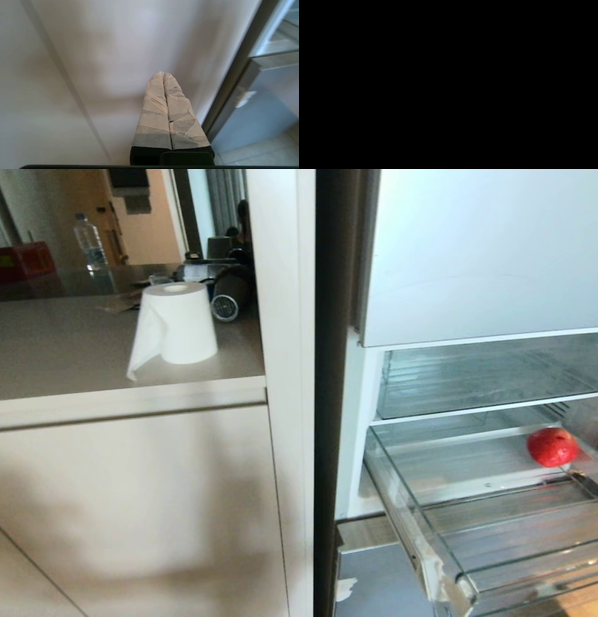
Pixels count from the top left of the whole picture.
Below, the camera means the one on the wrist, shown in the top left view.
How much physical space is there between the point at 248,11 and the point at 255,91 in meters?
0.289

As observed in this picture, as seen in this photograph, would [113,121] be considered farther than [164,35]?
Yes

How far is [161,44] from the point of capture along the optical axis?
1.335 ft

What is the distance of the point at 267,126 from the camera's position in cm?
91.3

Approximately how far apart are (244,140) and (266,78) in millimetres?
683

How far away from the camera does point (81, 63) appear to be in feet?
1.257

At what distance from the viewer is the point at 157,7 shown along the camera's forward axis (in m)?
0.334

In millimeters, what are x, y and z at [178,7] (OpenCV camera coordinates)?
(64, -178, 347)

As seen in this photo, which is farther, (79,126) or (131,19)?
(79,126)

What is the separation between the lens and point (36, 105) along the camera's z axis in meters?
0.441

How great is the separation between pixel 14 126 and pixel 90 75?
0.312m

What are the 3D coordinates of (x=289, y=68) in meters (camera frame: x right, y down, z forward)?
(0.457, -0.058, 0.498)

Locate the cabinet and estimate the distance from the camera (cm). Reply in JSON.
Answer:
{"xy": [94, 58], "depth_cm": 38.2}

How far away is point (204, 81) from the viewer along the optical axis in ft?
1.896

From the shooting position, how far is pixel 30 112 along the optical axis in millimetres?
455

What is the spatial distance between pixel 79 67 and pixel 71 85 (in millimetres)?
69

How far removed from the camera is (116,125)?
2.077ft

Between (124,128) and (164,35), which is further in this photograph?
(124,128)
